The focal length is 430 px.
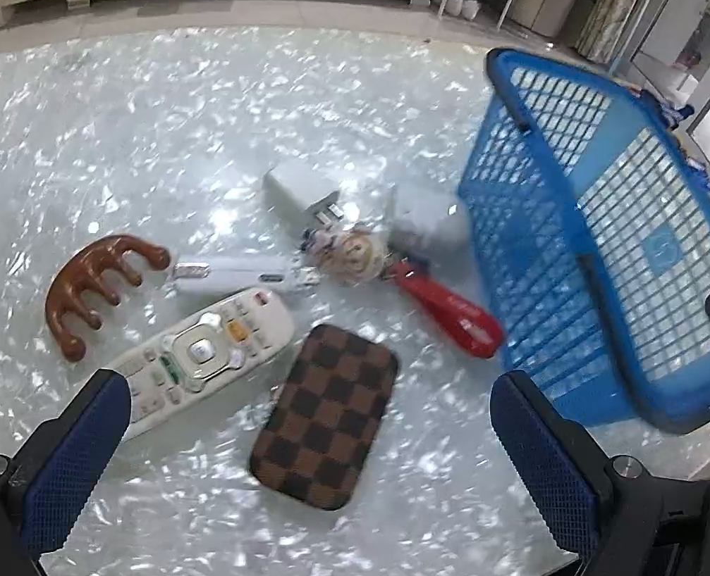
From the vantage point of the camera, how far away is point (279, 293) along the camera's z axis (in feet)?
0.959

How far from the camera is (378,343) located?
0.274m

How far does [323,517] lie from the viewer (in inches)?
9.23

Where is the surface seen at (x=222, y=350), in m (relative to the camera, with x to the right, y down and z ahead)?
(-0.076, 0.037, 0.243)

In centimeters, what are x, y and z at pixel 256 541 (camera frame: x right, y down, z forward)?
(-5.4, 15.0, 21.9)

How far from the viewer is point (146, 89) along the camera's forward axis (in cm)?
37.0

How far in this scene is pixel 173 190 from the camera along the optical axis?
0.321 metres

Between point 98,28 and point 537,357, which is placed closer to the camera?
point 537,357

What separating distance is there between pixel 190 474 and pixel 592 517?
22.8 cm

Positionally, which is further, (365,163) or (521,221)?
(365,163)

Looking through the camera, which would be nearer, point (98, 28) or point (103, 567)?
point (103, 567)

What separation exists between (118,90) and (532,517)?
52.6 centimetres

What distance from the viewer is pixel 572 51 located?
70.52 inches

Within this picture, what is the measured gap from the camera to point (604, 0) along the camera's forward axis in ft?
4.928

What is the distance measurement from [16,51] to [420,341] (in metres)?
0.579

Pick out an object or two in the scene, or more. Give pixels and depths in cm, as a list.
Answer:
- pearl-patterned white table [60,135]: 32.0 cm

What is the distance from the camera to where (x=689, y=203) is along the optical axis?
0.271 metres

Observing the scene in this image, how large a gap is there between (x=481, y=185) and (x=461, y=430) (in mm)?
181
